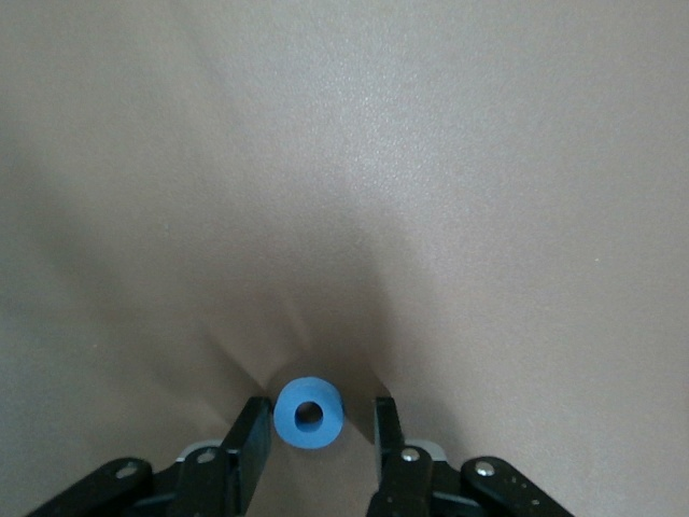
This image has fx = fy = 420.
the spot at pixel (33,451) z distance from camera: 15.5 cm
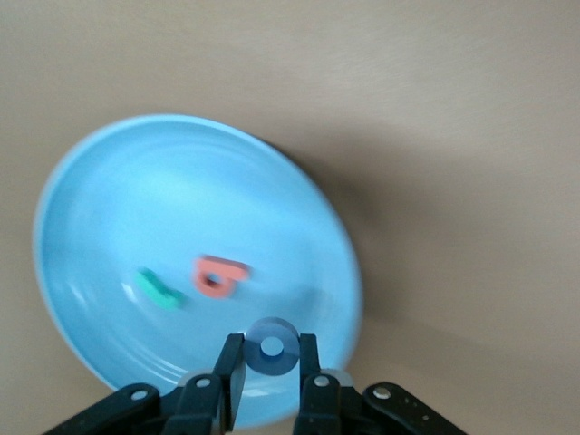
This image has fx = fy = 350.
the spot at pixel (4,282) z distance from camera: 25.6 cm
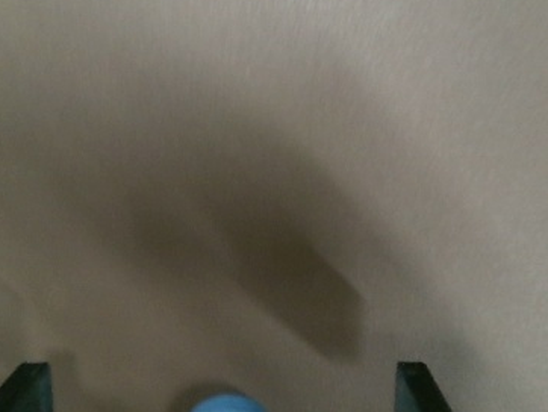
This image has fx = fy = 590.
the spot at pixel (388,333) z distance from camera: 16.5 cm
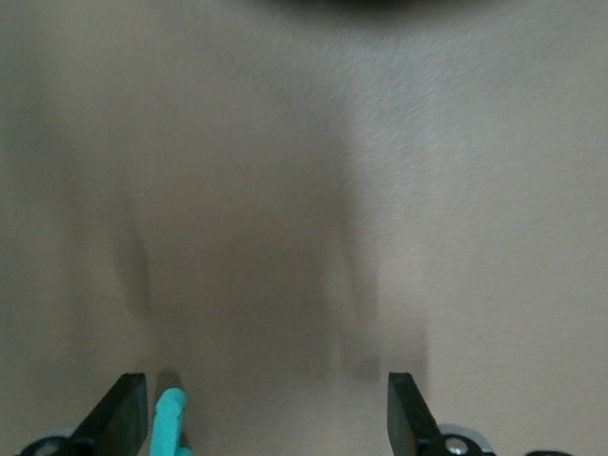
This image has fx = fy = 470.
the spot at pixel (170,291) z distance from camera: 17.4 cm
